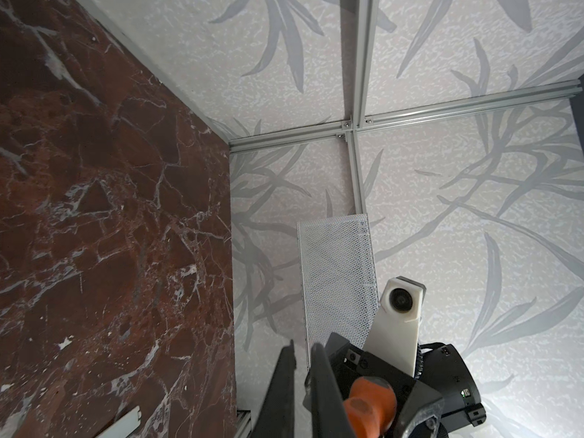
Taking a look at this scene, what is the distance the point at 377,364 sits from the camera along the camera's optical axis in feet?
0.735

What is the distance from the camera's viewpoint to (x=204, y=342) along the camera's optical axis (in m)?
0.524

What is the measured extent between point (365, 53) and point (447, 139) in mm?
385

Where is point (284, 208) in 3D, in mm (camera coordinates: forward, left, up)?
(750, 20, 28)

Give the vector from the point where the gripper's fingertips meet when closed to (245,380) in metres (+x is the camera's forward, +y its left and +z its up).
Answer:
(0.615, 0.136, -0.378)

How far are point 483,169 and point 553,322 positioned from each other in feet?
1.265

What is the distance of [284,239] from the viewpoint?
73.9cm

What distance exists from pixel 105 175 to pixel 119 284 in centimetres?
14.0

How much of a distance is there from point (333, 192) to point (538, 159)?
0.543 metres

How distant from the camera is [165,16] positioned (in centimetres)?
40.3

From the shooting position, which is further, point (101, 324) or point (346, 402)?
point (101, 324)

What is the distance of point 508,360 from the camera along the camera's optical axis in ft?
1.879

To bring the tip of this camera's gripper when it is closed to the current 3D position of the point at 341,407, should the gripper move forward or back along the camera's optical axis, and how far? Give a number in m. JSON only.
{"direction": "back", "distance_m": 0.030}

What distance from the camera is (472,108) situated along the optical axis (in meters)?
0.650

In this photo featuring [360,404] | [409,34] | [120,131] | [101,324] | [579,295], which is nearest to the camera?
[360,404]

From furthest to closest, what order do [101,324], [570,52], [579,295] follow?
[579,295] → [570,52] → [101,324]

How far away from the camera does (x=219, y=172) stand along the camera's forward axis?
2.164 ft

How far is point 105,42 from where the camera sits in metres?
0.364

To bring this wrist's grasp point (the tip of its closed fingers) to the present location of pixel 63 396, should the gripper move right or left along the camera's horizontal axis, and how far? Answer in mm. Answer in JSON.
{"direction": "left", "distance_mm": 244}

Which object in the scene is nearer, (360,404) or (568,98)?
(360,404)

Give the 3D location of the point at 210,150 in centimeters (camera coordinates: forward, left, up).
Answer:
(62.3, 20.2, 15.9)

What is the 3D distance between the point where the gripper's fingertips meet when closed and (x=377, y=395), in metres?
0.093

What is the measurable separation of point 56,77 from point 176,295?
0.330m

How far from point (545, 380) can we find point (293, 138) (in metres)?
0.857

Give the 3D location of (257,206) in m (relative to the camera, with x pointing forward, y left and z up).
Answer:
(0.770, 0.107, 0.035)

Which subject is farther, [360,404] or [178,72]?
[178,72]

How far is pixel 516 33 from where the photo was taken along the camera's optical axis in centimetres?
46.0
